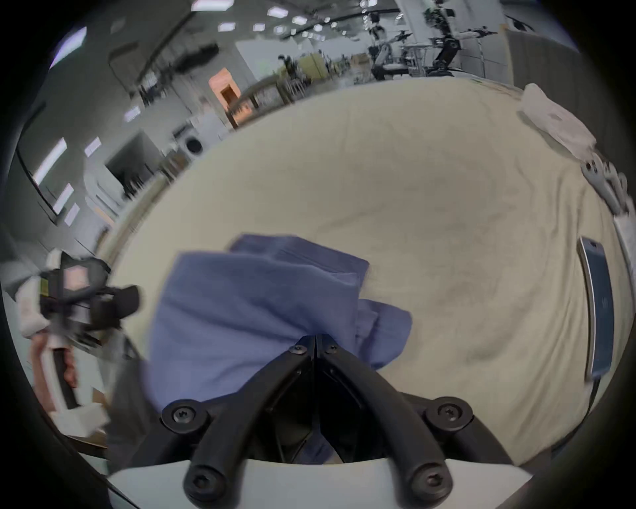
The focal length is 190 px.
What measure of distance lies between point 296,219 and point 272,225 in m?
0.03

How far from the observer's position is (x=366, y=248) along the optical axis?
0.506 ft

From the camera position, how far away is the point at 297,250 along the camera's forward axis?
0.18 m

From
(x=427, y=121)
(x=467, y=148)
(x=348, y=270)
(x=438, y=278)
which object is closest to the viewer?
(x=438, y=278)

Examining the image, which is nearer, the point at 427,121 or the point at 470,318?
the point at 470,318

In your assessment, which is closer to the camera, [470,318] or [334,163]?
[470,318]

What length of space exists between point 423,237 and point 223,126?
11.467ft

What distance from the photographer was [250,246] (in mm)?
212

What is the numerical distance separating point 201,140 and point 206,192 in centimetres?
274.3

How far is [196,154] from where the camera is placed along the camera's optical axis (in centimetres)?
236.5

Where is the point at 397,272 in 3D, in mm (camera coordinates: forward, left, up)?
(134, -60, -14)

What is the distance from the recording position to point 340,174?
22.7 cm

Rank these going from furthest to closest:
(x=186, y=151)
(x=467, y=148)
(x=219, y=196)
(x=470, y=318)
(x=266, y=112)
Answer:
(x=186, y=151)
(x=266, y=112)
(x=219, y=196)
(x=467, y=148)
(x=470, y=318)

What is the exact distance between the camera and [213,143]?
2269mm

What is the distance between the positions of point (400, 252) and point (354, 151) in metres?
0.18

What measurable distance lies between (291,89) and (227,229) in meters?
7.14

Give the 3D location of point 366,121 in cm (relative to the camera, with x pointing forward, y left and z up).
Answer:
(30.9, -9.6, 26.8)

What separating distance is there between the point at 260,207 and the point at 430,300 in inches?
9.16

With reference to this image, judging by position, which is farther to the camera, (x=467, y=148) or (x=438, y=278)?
(x=467, y=148)

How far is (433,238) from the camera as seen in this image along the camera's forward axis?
13.7 centimetres

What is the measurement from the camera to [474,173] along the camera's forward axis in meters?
0.15

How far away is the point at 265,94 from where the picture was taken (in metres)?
4.79

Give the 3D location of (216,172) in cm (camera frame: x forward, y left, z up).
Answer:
(47.7, 30.4, 24.8)
